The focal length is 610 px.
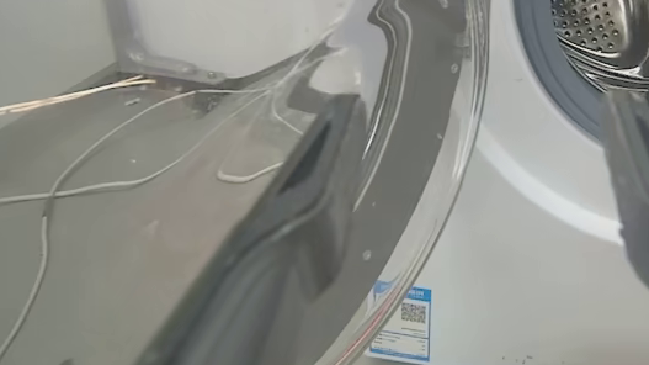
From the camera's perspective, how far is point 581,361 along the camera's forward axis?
63.1 cm

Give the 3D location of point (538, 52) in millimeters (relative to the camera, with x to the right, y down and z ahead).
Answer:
(174, -106, 480)

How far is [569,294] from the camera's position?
587 mm

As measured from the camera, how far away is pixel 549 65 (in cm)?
48.2

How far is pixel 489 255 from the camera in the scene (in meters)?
0.595

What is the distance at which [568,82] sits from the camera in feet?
1.583

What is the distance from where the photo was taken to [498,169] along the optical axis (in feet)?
1.763

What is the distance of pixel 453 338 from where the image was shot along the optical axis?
0.677 metres

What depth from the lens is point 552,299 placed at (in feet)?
1.962

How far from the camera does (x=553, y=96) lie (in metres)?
0.497
